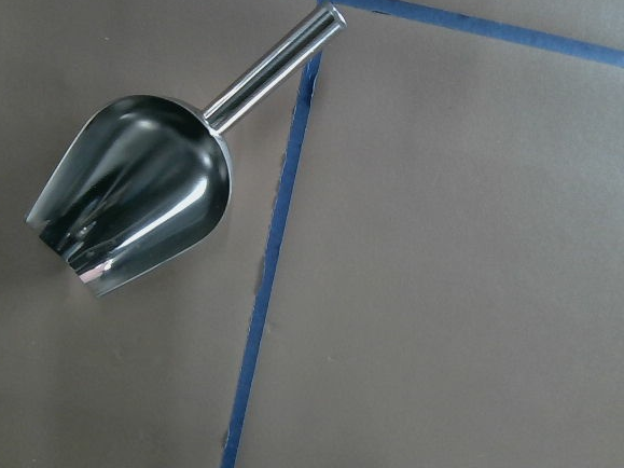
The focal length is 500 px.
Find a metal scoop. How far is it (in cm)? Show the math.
Position in the image: (139, 188)
Opposite edges: (65, 258), (326, 3)
Size in pixels = sqrt((326 - 65)**2 + (258 - 3)**2) = 365 px
Real size ~ 23.2 cm
Depth = focal length * real size / size in pixels = 500 * 23.2 / 365 = 31.8 cm
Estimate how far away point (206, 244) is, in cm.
34.7
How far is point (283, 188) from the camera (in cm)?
34.0
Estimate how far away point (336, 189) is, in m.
0.340
